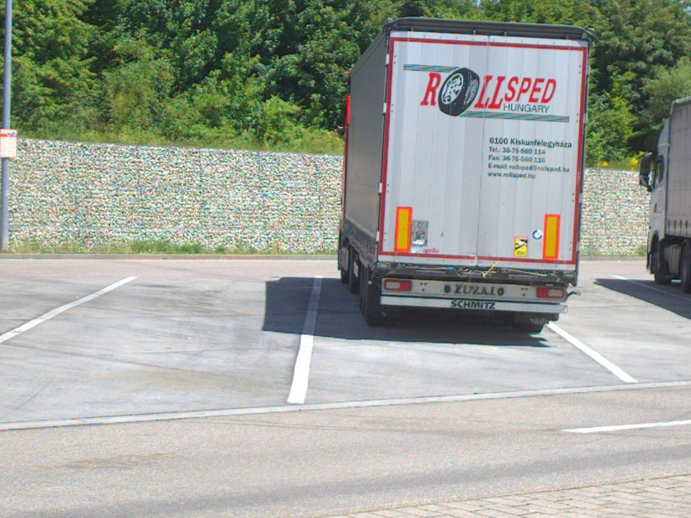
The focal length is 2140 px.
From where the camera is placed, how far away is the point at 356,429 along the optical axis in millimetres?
16430

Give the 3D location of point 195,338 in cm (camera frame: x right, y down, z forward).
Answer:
(-180, 95, 2564)

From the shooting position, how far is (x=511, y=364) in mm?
23957

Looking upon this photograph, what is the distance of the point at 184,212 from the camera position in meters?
52.2

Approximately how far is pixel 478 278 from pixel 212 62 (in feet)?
90.2

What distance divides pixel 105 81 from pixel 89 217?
489 centimetres

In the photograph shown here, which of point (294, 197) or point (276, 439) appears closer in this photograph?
point (276, 439)

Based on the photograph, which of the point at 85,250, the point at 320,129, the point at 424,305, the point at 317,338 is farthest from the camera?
the point at 320,129

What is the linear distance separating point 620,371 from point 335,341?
13.5ft

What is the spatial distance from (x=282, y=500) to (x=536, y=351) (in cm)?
1431

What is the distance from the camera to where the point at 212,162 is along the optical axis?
53.1m

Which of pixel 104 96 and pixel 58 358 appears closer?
pixel 58 358

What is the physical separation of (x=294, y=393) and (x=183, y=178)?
32853 millimetres

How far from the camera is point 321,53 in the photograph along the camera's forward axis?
195 feet

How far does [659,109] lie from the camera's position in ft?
230

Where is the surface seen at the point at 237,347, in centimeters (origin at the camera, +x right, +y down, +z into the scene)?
(-125, 102, 2466)

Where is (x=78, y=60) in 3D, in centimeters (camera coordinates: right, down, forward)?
(-659, -487, 5274)

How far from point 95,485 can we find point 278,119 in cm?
4608

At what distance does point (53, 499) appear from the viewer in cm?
1173

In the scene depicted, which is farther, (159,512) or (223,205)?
(223,205)

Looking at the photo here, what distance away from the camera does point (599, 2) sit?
70818mm

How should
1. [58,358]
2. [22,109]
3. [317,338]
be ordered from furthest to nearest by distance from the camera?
[22,109], [317,338], [58,358]

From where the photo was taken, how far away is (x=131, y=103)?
178 ft
